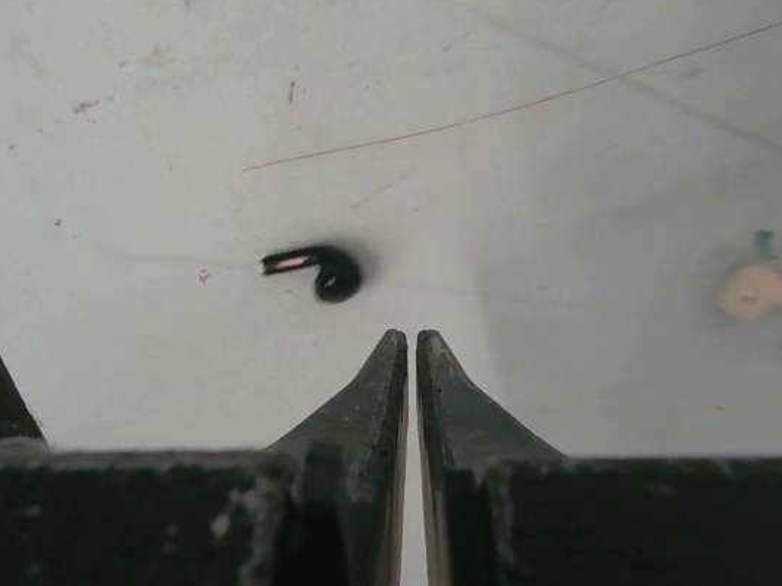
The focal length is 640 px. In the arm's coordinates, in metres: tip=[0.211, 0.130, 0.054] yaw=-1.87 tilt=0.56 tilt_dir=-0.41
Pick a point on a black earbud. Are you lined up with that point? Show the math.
Black earbud: pixel (340, 278)
Where the gripper would land: (398, 265)
Offset right in the picture ≈ -0.018 m
Offset up in the picture ≈ -0.001 m
Picture right, in the arm's axes = (cos(yaw), sin(yaw)) = (cos(-1.87), sin(-1.87)) = (-0.295, -0.956)
Picture up, in the arm's axes = (-sin(yaw), cos(yaw)) = (0.956, -0.295)
Move = offset right × picture right + offset up × picture up = -0.018 × (-0.295, -0.956) + (-0.001) × (0.956, -0.295) = (0.004, 0.018) m
Target = tip + move = (0.211, 0.130) + (0.004, 0.018) = (0.215, 0.148) m
Length of the move = √(0.004² + 0.018²) = 0.018 m
Lined up (within 0.02 m)? 0.018 < 0.02, so yes
